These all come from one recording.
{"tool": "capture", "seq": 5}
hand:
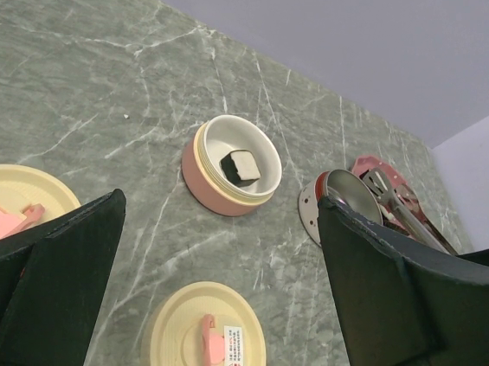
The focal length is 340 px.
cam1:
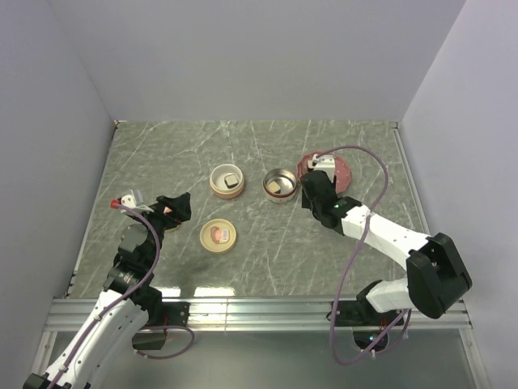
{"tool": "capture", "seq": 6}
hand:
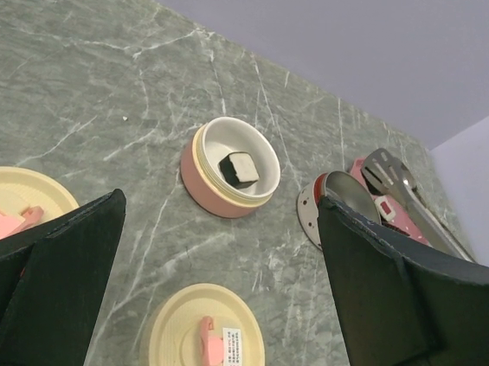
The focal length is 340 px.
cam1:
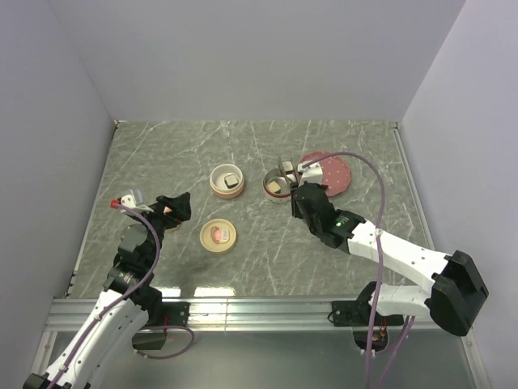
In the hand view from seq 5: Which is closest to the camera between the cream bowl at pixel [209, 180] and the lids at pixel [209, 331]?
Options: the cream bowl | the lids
the lids
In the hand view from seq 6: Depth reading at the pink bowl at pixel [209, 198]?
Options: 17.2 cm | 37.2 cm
37.2 cm
